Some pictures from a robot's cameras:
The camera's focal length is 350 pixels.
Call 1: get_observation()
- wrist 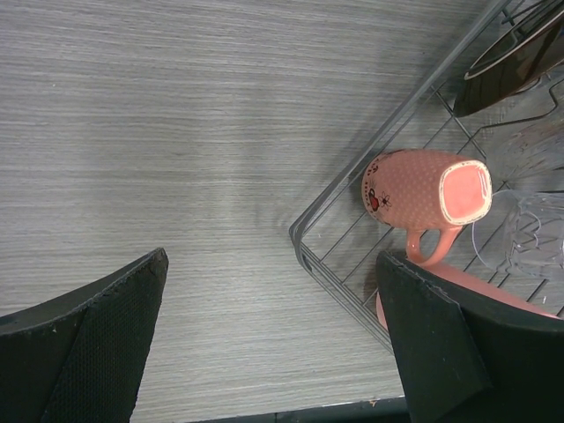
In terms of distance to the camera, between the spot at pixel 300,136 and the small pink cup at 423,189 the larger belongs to the spot at pixel 300,136.
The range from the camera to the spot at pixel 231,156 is 308 mm.
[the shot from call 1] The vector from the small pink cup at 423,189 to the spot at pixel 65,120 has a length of 284 mm.
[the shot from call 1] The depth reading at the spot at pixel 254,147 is 311 mm.
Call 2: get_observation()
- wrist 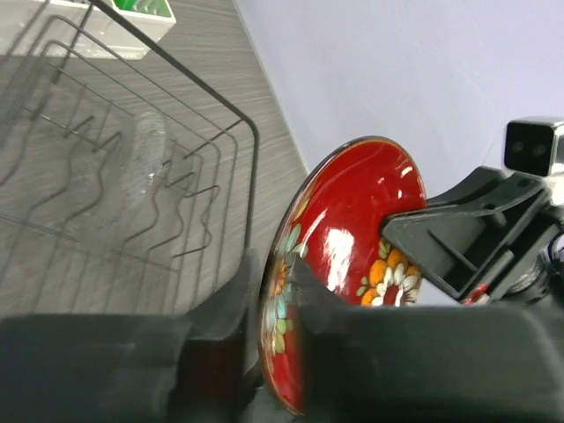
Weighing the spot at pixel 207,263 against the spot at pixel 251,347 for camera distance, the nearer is the spot at pixel 251,347.
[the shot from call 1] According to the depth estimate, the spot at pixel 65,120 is 278 mm from the camera.
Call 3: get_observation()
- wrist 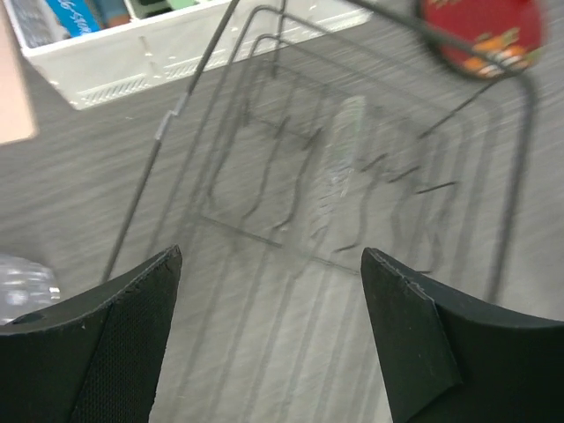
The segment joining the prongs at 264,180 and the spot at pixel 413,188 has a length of 160 mm.
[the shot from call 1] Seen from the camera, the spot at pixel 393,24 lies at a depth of 330 mm.
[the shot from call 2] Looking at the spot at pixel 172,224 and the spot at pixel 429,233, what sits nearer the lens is the spot at pixel 429,233.
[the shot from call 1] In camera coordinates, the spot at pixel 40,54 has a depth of 271 mm.
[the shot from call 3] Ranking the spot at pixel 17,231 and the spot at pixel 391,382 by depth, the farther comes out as the spot at pixel 17,231.
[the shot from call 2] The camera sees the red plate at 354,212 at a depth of 202 mm.
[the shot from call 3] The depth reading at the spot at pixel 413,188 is 371 mm.
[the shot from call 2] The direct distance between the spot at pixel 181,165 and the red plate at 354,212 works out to 344 mm.
